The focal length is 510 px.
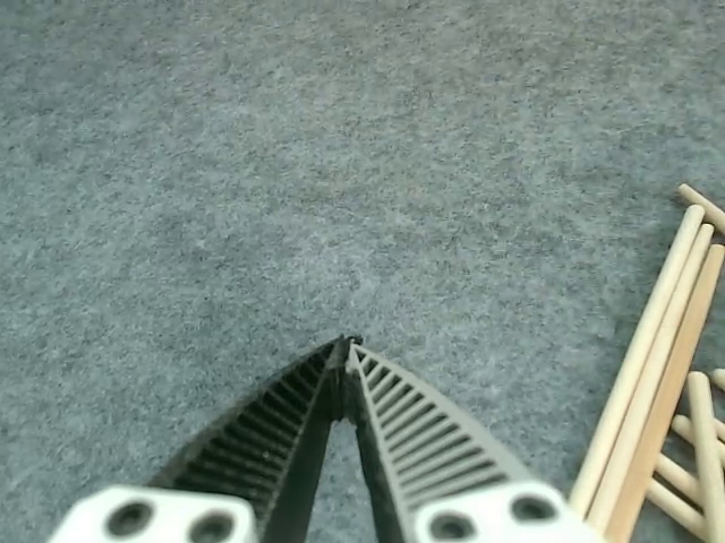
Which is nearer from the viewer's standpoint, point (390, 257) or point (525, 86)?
point (390, 257)

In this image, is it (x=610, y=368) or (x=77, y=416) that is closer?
(x=610, y=368)

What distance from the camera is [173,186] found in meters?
0.242

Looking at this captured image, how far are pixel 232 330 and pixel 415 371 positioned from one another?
0.073 meters

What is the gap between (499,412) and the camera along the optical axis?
165mm

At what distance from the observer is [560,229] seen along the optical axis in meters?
0.194

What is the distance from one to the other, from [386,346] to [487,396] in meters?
0.038

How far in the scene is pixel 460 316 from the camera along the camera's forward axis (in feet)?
0.602

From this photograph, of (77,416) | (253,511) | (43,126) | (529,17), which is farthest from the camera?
(43,126)

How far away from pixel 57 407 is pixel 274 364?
0.281 ft

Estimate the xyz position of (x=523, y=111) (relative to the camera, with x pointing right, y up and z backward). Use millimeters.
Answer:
(70, 70, -226)

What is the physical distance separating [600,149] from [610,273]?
5.7cm

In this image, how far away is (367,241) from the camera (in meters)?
0.206

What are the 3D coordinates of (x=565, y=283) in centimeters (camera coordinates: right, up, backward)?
(7.2, -0.5, -18.2)

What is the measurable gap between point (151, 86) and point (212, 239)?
4.74 inches

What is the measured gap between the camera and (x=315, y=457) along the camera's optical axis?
109mm

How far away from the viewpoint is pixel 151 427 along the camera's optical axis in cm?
18.4

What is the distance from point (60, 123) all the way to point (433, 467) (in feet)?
0.945

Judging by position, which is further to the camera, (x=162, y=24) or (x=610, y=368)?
(x=162, y=24)

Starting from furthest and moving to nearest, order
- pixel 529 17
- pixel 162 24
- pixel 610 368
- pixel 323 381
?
pixel 162 24, pixel 529 17, pixel 610 368, pixel 323 381

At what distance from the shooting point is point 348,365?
0.125 meters

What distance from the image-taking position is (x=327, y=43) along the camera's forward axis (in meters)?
0.275

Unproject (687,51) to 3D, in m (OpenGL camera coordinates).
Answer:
(0.143, 0.097, -0.226)
